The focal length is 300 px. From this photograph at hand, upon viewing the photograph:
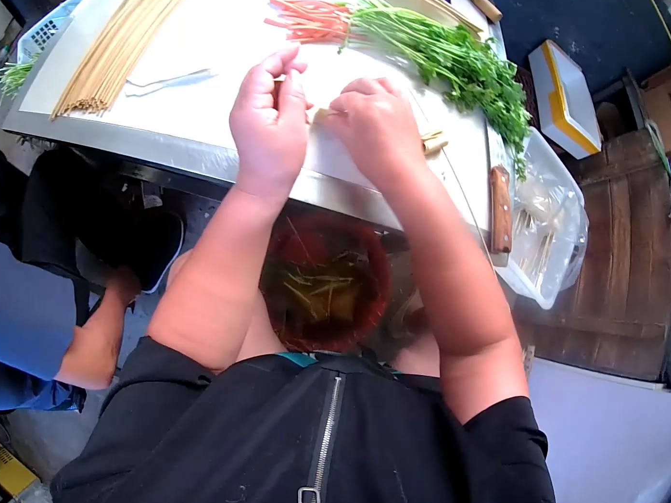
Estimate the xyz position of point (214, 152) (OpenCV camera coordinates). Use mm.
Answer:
(-136, -112, 302)

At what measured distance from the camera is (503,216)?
351 mm

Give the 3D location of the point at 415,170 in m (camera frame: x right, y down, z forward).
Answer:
(0.076, -0.074, 0.261)

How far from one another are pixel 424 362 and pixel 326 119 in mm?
409

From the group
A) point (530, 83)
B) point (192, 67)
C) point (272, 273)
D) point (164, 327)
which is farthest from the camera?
point (530, 83)

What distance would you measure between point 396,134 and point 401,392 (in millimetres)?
256

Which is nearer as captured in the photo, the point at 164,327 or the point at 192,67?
the point at 164,327

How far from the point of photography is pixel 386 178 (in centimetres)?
26.2

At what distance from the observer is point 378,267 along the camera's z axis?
60.8 cm

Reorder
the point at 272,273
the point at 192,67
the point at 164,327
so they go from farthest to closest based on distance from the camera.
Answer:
the point at 272,273
the point at 192,67
the point at 164,327

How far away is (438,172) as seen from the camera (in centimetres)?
36.3

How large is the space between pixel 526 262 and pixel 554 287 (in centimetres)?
9.7

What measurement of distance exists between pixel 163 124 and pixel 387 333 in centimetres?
76.9

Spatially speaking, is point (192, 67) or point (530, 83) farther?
point (530, 83)

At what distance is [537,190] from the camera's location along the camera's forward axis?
0.457m

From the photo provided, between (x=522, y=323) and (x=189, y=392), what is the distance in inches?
41.91

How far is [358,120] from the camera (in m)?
0.254

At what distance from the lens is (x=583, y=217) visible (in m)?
0.479

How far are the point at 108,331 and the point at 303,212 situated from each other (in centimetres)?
41.7

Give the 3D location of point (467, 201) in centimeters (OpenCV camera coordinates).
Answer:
(17.1, -6.3, 35.2)

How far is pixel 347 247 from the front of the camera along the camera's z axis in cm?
61.6

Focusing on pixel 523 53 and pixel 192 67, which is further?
pixel 523 53

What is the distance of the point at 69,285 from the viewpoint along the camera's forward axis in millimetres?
239
